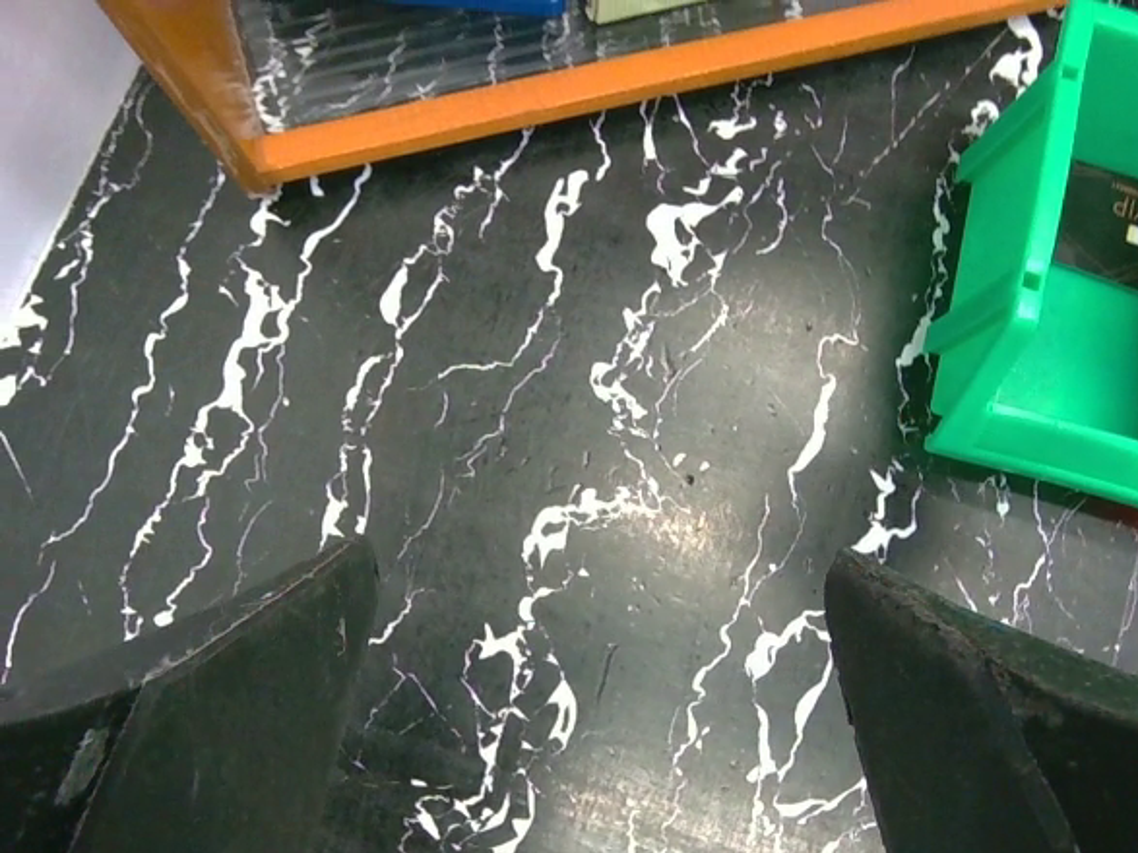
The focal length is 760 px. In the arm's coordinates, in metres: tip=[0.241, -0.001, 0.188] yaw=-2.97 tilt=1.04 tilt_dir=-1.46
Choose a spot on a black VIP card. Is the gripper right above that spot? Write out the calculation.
Black VIP card: pixel (1113, 221)
Spot straight below the gripper: (567, 583)
Gap right in the picture ~ 0.264 m
Gap up in the picture ~ 0.174 m
Picture right, in the arm's axes = (cos(yaw), sin(yaw)) = (cos(-2.97), sin(-2.97)) = (-0.985, -0.171)
Picture up, in the arm's axes = (-sin(yaw), cos(yaw)) = (0.171, -0.985)
Move = gap right * picture right + gap up * picture up = 0.264 * (-0.985, -0.171) + 0.174 * (0.171, -0.985) = (-0.230, -0.217) m
Goal = tip + move = (0.241, -0.001) + (-0.230, -0.217) = (0.011, -0.218) m
Length of the move = sqrt((-0.230)**2 + (-0.217)**2) = 0.316 m
Lined up (within 0.02 m)? 0.316 >= 0.02, so no
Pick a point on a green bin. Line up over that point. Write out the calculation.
Green bin: pixel (1078, 379)
Spot straight below the gripper: (567, 583)
Gap right in the picture ~ 0.239 m
Gap up in the picture ~ 0.095 m
Picture right, in the arm's axes = (cos(yaw), sin(yaw)) = (cos(-2.97), sin(-2.97)) = (-0.985, -0.171)
Picture up, in the arm's axes = (-sin(yaw), cos(yaw)) = (0.171, -0.985)
Move = gap right * picture right + gap up * picture up = 0.239 * (-0.985, -0.171) + 0.095 * (0.171, -0.985) = (-0.219, -0.134) m
Goal = tip + move = (0.241, -0.001) + (-0.219, -0.134) = (0.022, -0.135) m
Length of the move = sqrt((-0.219)**2 + (-0.134)**2) = 0.257 m
Already lined up (within 0.02 m)? 0.257 >= 0.02, so no
